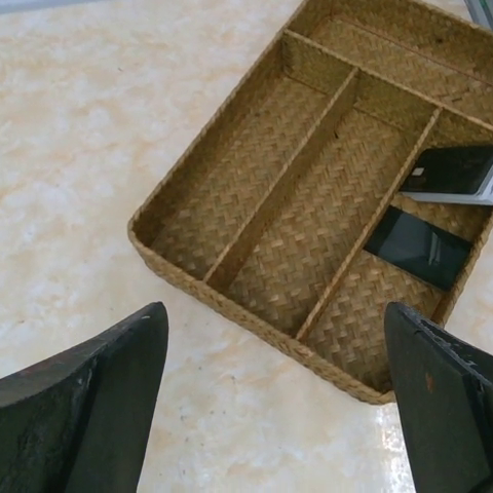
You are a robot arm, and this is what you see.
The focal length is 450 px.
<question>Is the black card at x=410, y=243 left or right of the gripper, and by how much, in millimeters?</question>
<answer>116 right</answer>
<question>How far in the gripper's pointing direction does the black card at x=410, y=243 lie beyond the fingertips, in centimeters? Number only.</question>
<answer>18.4</answer>
